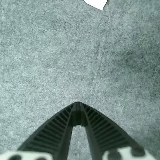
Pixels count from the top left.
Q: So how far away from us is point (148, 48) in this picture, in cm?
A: 19.4 cm
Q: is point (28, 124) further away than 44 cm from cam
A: no
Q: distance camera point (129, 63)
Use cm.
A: 20.0 cm
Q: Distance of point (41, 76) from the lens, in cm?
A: 22.1 cm
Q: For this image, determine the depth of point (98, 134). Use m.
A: 0.091 m
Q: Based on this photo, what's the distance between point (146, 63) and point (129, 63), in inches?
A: 0.9 in
